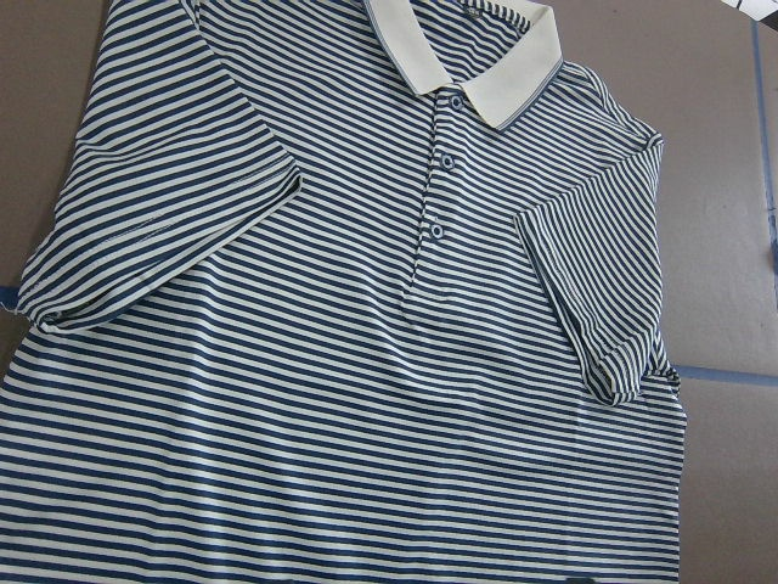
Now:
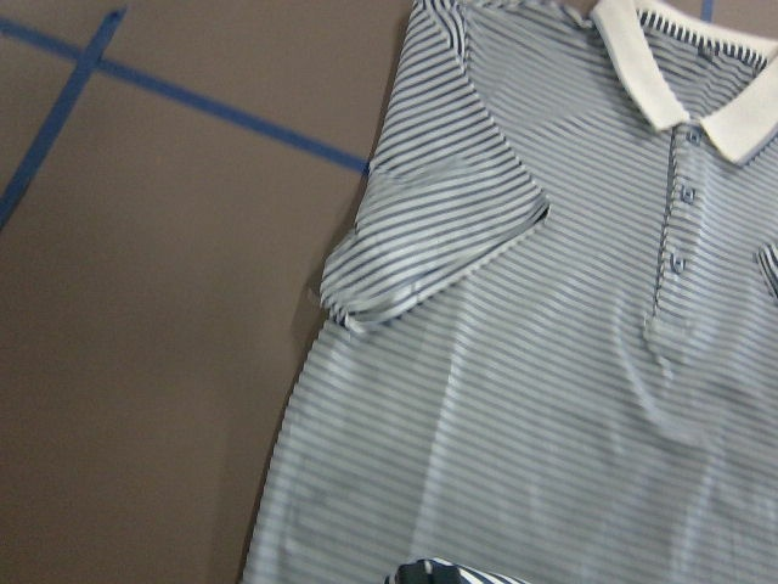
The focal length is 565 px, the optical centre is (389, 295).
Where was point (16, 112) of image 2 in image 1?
out of view
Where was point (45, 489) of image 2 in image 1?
out of view
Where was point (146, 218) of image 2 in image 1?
out of view
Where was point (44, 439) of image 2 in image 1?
out of view
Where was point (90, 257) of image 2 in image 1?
out of view
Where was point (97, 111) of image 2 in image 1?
out of view
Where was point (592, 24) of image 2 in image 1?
out of view
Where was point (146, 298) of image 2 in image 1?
out of view
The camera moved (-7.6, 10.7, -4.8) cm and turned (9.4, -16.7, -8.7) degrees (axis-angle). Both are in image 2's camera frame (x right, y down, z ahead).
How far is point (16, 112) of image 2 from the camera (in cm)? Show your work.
Match in image 1: out of view, so can't triangulate
Estimated depth: about 32.2 cm
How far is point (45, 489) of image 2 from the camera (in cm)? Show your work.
Match in image 1: out of view, so can't triangulate
Estimated depth: about 27.5 cm
